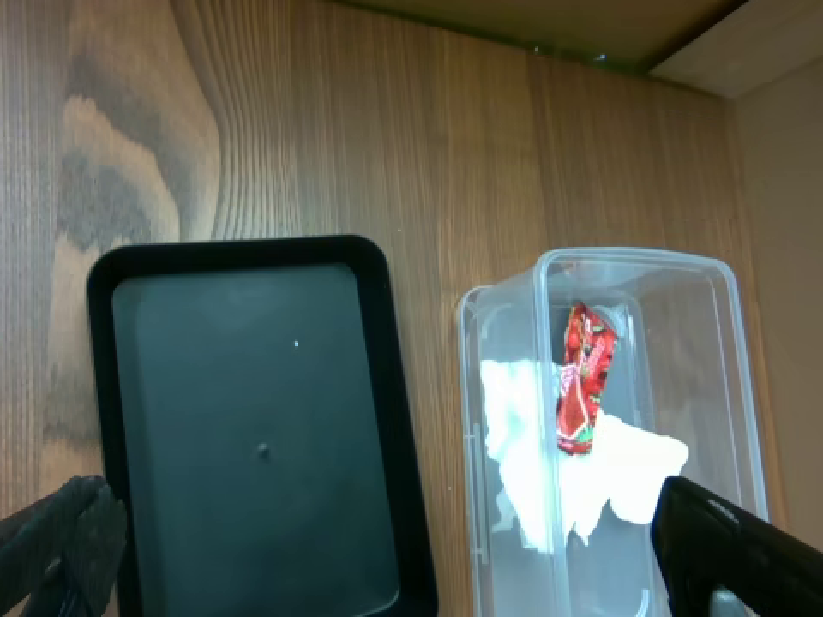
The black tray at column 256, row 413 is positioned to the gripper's left.
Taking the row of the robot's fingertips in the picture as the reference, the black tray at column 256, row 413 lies above it.
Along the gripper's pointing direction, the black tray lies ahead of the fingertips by 23 cm.
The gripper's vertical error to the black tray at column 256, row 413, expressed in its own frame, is 16 cm down.
